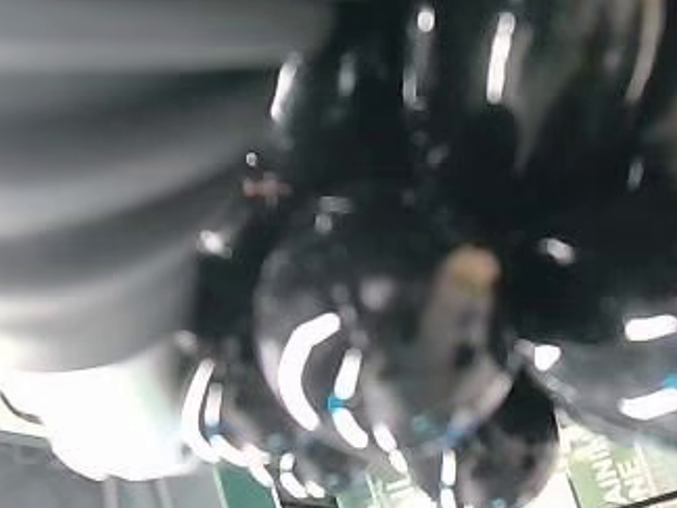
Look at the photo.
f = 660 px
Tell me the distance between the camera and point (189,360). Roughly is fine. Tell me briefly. About 10 cm.
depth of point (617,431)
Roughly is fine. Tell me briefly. 7 cm.
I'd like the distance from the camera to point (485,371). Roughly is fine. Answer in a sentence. It's about 7 cm away.
